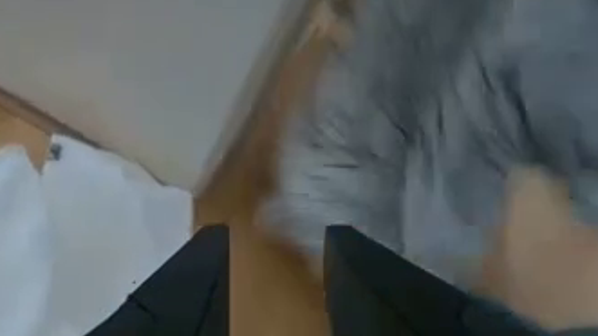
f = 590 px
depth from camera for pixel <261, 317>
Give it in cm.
It's 28.2 centimetres away.
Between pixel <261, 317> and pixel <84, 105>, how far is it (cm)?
~13.6 centimetres
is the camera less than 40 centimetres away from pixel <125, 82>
Yes.
